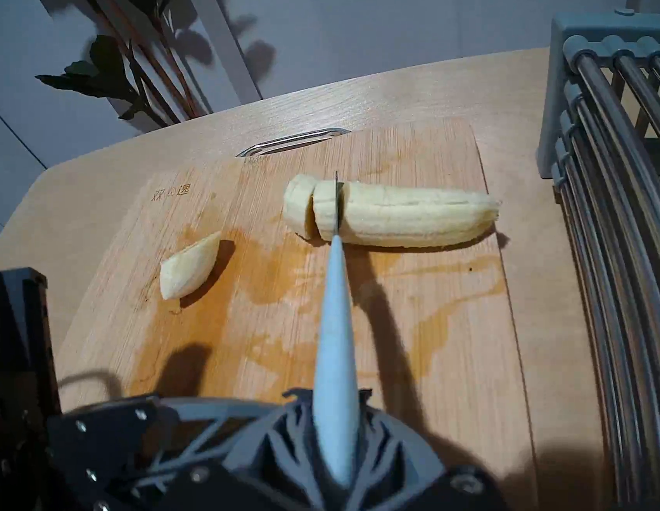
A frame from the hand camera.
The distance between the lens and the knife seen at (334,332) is 0.11 m.
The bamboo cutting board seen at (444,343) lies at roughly 0.15 m from the camera.
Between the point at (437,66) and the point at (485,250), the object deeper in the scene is the point at (437,66).
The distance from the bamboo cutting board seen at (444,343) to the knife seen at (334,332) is 0.06 m.
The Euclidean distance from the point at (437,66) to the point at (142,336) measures 0.31 m.
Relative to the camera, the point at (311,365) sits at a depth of 0.16 m.
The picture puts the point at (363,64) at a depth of 1.44 m.
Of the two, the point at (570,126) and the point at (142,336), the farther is the point at (142,336).
